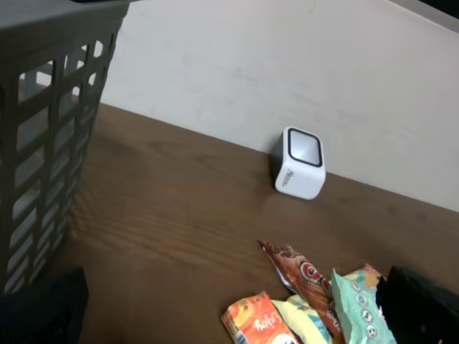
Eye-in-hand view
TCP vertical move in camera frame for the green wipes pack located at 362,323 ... Down
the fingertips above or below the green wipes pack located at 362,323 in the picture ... Above
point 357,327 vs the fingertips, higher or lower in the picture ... Lower
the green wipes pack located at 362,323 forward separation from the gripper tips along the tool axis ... 0.138 m
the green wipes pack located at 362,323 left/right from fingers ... Right: 0.129 m
